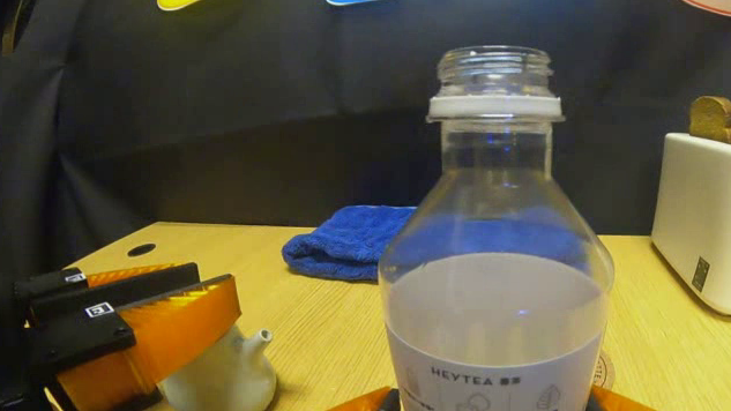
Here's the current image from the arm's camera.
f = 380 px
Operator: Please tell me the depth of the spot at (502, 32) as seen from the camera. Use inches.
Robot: roughly 14.9 inches
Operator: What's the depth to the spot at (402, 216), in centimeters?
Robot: roughly 45.3 centimeters
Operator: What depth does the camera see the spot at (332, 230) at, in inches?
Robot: roughly 17.1 inches
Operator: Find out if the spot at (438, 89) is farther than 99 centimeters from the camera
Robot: nope
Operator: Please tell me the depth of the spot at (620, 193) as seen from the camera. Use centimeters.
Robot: roughly 38.2 centimeters
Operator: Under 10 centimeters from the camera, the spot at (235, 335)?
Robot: nope
